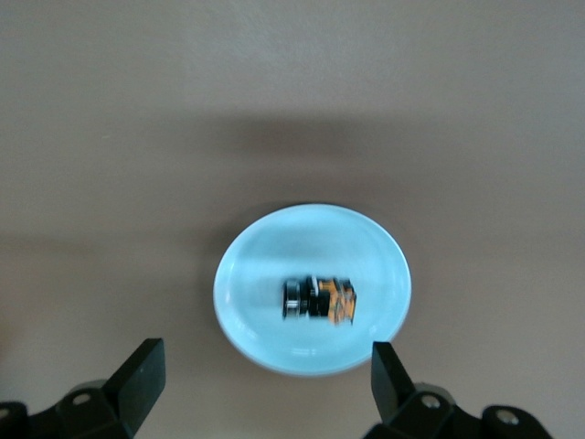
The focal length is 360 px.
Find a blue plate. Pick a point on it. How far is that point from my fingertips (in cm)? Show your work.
Where the fingertips would meet: at (271, 349), depth ≈ 16.4 cm
Blue plate: at (302, 241), depth ≈ 33.1 cm
Forward = object depth - fingertip depth = 33.1 - 16.4 = 16.7 cm
Right of the fingertips ≈ 1.8 cm
Down from the fingertips ≈ -4.0 cm
Distance = √(forward² + right² + down²) = √(16.7² + 1.8² + (-4.0)²) = 17.3 cm
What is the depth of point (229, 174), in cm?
30.7
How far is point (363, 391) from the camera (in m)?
0.39
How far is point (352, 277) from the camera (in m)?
0.35
